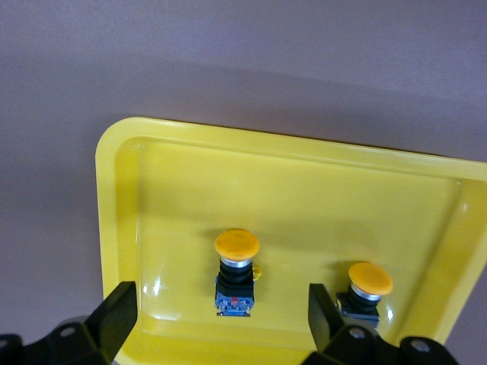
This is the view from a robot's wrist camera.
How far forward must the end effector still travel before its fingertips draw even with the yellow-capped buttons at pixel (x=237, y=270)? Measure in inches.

Roughly 3.5 inches.

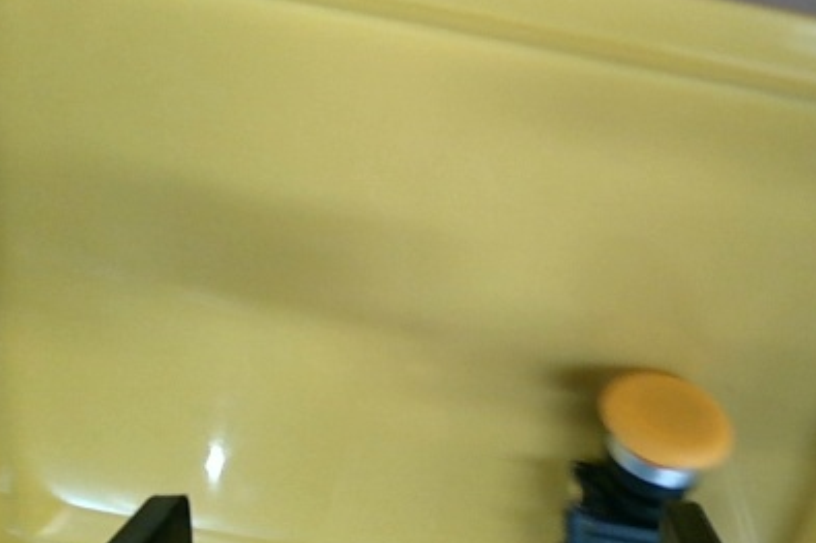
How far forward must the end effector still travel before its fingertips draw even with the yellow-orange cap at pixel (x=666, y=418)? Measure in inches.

Roughly 2.9 inches.

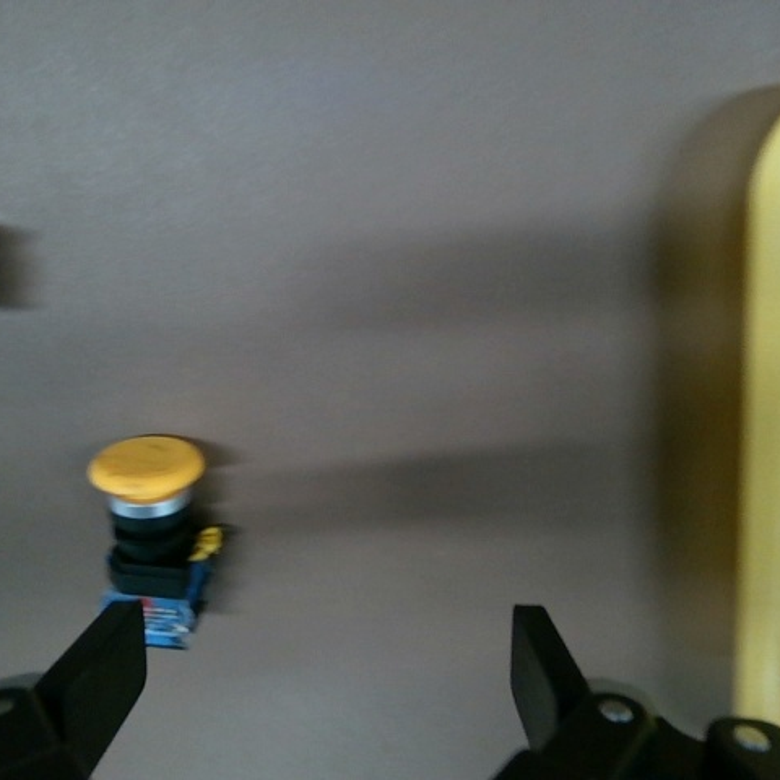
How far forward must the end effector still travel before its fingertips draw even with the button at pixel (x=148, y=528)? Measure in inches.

Roughly 2.4 inches.

